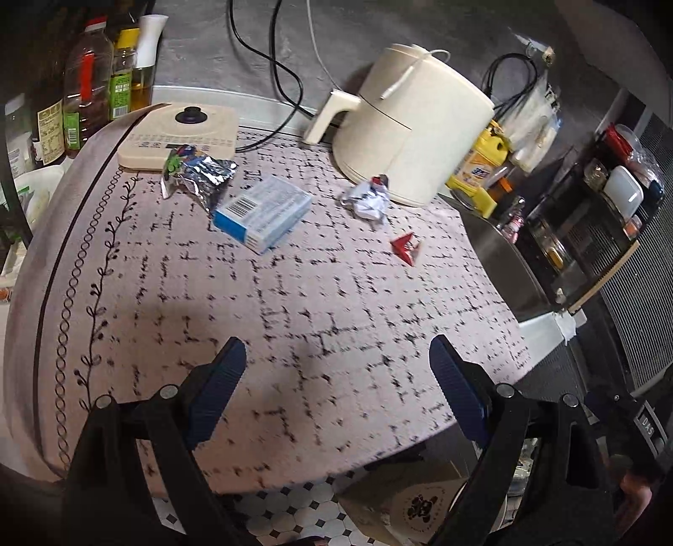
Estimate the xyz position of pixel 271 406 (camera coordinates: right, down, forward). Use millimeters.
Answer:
(-48, 102, 169)

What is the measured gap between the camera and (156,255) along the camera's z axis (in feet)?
0.658

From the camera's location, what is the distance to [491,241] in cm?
69.7

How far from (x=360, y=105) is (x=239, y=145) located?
20.9 cm

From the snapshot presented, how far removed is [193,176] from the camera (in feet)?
0.806

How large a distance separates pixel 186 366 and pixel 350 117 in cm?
43.0

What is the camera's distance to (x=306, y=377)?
0.646ft

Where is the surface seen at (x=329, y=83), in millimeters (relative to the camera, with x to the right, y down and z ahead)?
(-14, -390, 440)

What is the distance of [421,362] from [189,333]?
226 mm

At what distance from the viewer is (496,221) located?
687mm

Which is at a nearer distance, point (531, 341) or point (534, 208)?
point (531, 341)

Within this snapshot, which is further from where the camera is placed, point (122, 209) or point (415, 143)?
point (415, 143)

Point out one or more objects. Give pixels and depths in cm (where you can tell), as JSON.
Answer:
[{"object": "cloth-covered counter", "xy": [295, 303], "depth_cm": 23.7}, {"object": "crumpled white paper", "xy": [368, 202], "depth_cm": 33.9}, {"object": "crumpled foil wrapper", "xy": [198, 177], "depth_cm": 25.1}, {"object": "red folded scrap", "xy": [406, 248], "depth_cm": 36.9}, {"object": "paper bag", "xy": [404, 500]}, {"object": "cream appliance", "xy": [404, 126], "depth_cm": 32.8}]

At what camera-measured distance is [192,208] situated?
0.253 m

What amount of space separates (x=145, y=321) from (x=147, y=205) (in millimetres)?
143

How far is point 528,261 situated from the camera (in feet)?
2.049

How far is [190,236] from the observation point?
0.231 metres

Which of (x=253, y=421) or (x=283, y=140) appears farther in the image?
(x=283, y=140)
